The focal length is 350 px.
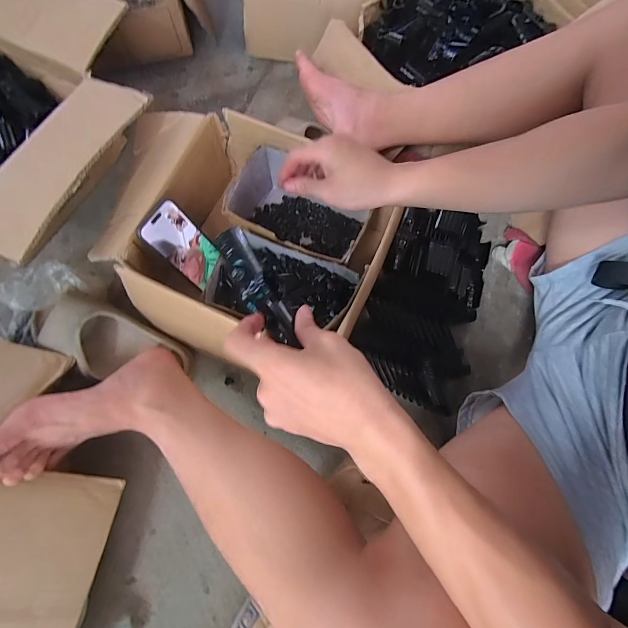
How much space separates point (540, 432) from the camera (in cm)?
38.0

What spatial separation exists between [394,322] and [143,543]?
47.6 cm

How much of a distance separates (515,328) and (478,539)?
43.9 cm

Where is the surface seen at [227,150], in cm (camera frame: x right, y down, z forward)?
(-15.1, -28.7, 60.7)

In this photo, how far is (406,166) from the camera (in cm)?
38.2

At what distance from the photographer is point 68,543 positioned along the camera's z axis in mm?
401

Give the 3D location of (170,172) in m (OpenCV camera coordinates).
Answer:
(-0.209, -0.206, 0.502)

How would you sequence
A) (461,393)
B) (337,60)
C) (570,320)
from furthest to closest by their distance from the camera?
(337,60), (461,393), (570,320)

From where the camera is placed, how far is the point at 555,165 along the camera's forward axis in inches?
13.16

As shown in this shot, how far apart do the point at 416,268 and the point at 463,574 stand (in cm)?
42.0

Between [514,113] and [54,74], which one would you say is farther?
[54,74]

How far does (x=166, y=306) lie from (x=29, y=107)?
0.477m

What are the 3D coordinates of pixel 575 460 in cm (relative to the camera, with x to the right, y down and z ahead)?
(26.8, 15.0, 35.5)

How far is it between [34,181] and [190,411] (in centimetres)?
37.7

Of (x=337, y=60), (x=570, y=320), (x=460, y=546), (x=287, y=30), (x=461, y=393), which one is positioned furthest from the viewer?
(x=287, y=30)

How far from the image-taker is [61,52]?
55.8 cm

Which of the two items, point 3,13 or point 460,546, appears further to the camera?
point 3,13

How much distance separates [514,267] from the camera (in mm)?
583

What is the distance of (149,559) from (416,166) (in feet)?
1.983

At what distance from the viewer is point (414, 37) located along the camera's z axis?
2.049 feet

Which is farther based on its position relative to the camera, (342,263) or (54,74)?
(54,74)

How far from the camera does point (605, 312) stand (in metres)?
0.409

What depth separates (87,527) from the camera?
0.413 meters
